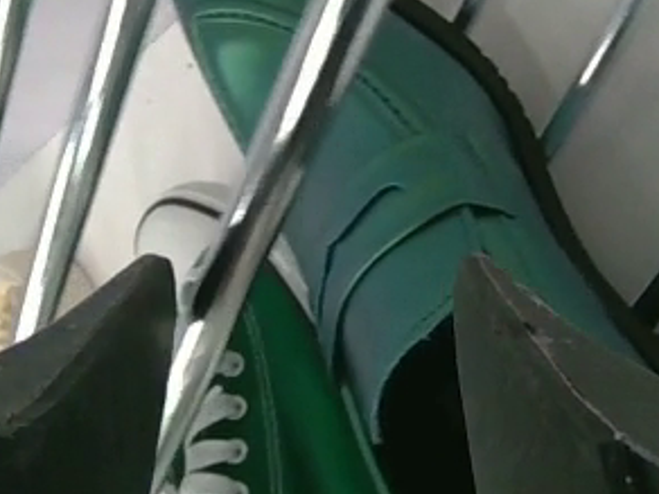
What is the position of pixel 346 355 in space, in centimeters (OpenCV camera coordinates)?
(0.5, 3.2, 26.8)

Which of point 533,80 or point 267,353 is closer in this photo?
point 533,80

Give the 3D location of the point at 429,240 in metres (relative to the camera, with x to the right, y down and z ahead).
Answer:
(0.027, -0.002, 0.238)

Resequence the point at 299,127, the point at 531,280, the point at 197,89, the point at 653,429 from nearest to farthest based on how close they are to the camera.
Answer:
the point at 653,429 < the point at 299,127 < the point at 531,280 < the point at 197,89

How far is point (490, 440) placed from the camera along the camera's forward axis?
0.112 meters

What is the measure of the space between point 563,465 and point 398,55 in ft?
0.668

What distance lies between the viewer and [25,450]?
0.074m

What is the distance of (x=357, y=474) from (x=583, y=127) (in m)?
0.147

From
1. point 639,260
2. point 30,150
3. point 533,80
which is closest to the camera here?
point 639,260

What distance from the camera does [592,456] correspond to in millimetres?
73

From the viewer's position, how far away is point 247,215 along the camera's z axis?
0.166m

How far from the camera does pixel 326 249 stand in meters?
0.268

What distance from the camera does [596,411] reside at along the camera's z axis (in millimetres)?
85

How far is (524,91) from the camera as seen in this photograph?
0.324 m

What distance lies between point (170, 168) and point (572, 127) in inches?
11.48

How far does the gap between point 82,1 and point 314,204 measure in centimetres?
25.9

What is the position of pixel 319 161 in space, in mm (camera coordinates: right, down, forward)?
(-3, -27, 277)

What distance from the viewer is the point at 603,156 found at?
0.985 ft

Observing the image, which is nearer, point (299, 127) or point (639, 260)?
point (299, 127)

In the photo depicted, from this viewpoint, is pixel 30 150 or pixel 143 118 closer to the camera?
pixel 143 118

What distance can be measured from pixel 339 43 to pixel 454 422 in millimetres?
163

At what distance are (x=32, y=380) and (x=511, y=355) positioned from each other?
5.2 centimetres

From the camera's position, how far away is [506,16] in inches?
12.84
